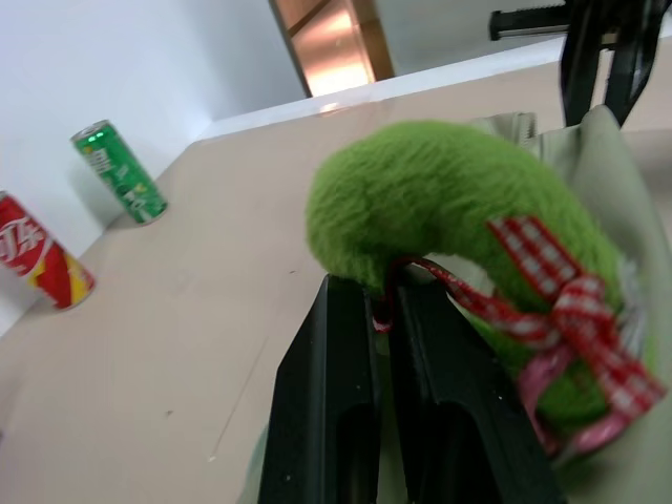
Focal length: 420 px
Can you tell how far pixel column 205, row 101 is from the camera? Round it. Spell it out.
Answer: Eighty-six centimetres.
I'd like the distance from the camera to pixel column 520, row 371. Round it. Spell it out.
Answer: Seven centimetres.
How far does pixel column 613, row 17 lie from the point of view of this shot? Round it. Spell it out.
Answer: Nineteen centimetres.
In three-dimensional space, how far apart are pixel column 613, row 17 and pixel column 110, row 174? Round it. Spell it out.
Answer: Fifty-six centimetres.
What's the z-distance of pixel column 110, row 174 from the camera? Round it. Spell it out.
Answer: Fifty-five centimetres.
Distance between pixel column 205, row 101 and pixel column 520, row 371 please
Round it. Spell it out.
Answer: Ninety-one centimetres.
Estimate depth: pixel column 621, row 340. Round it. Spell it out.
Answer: Seven centimetres.
